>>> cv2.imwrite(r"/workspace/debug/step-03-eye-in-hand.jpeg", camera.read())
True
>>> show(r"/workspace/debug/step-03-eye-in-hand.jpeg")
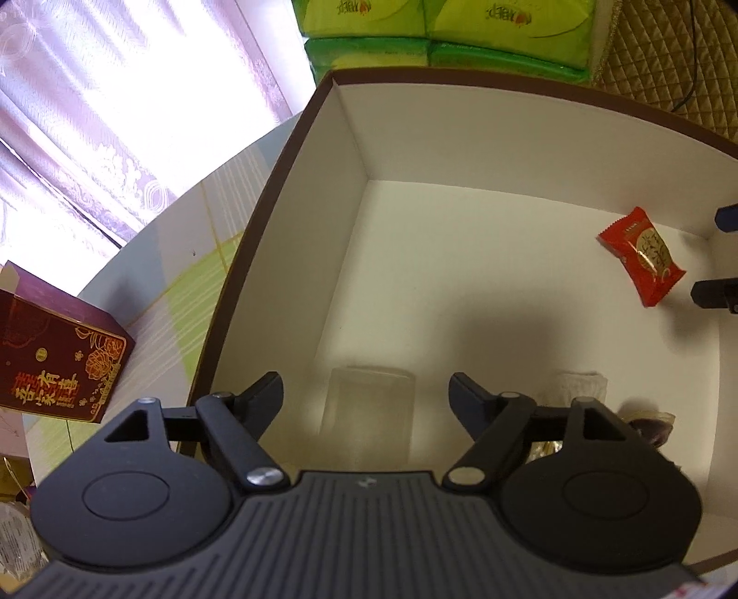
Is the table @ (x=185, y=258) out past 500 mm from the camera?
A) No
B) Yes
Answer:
A) No
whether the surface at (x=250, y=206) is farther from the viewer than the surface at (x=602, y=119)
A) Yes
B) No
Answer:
A) Yes
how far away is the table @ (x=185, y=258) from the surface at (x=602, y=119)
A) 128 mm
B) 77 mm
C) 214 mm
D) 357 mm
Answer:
D) 357 mm
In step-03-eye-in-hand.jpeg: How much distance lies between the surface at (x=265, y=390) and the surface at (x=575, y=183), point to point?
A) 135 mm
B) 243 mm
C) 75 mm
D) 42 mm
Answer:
B) 243 mm
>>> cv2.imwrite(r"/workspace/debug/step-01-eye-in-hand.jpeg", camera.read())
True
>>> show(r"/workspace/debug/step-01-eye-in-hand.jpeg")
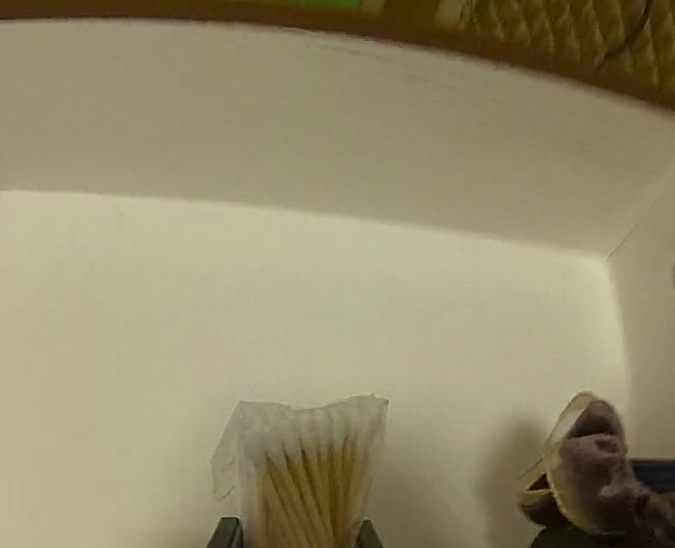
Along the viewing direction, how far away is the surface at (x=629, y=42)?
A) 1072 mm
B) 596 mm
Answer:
B) 596 mm
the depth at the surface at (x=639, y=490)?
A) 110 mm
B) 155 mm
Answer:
B) 155 mm
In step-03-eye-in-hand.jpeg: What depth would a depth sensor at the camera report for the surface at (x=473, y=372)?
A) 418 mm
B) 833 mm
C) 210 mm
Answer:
C) 210 mm
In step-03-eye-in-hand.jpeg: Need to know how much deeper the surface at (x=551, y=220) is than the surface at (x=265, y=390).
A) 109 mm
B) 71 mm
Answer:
A) 109 mm
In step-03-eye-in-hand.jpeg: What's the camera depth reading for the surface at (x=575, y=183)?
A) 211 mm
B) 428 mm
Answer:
A) 211 mm
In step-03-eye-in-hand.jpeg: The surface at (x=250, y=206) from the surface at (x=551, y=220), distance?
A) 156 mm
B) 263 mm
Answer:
B) 263 mm
